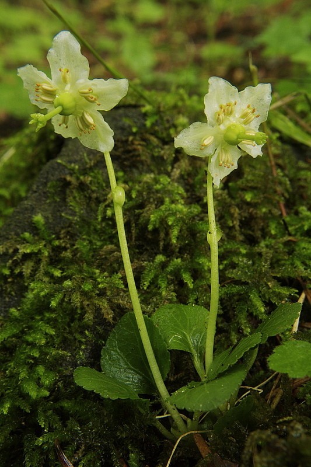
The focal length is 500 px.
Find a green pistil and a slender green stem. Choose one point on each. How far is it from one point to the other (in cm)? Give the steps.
Green pistil: at (243, 136), depth ≈ 8.4 cm
Slender green stem: at (136, 303), depth ≈ 8.5 cm
Difference across the image ≈ 3.3 cm
Depth difference = 8.5 - 8.4 = 0.1 cm
Straight-line distance = √(difference across the image² + depth difference²) = √(3.3² + 0.1²) = 3.3 cm
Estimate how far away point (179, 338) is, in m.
0.089
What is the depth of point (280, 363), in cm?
7.5
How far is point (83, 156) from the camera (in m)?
0.118
